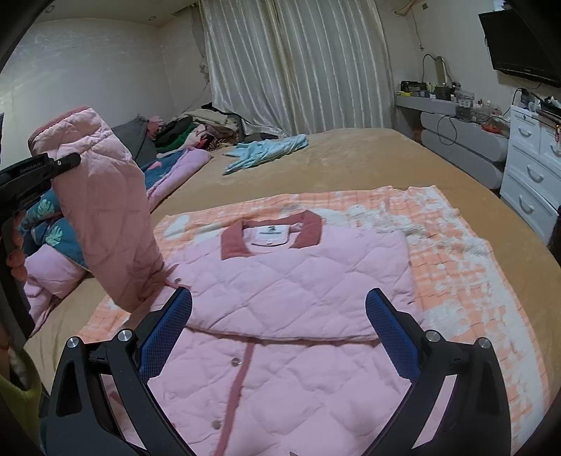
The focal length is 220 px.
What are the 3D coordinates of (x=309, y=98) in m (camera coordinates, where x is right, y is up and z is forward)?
(0.370, 1.585, 2.223)

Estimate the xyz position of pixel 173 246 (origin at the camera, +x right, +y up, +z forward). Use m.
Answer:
(-0.320, -0.049, 0.595)

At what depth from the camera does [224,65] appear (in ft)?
6.640

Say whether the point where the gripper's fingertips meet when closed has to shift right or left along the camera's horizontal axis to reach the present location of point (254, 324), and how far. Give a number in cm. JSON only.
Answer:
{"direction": "left", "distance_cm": 3.6}

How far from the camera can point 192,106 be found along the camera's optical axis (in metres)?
2.415

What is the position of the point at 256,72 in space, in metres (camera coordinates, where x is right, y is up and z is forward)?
(-0.274, 1.892, 2.066)

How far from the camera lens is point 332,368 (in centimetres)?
22.2

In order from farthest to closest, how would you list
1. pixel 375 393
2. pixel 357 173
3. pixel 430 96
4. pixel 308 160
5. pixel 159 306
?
pixel 430 96 → pixel 308 160 → pixel 357 173 → pixel 159 306 → pixel 375 393

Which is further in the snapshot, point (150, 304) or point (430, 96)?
point (430, 96)

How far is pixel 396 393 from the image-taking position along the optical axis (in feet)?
0.542

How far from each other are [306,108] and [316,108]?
128mm

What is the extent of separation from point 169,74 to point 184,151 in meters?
2.017

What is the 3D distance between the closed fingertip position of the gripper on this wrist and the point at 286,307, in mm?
169

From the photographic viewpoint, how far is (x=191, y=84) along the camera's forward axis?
2.253 meters

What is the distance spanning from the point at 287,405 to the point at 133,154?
209.9cm

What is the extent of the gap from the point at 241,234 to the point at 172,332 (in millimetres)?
417

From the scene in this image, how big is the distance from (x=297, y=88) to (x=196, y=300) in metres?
2.608

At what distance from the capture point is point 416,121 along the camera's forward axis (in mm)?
2025

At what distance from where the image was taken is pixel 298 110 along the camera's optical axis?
233.8cm

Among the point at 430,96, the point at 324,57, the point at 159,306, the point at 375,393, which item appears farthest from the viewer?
the point at 324,57

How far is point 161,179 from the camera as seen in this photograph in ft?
3.288

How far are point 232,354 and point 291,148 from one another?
1.083 m

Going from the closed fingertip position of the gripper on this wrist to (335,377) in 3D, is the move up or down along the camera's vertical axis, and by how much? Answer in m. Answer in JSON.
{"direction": "down", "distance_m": 0.142}

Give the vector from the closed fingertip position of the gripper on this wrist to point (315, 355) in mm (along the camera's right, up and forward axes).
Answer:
(46, -126, 115)

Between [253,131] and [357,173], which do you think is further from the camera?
[253,131]

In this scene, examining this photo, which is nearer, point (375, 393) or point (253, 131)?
point (375, 393)

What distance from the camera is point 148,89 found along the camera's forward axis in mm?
1887
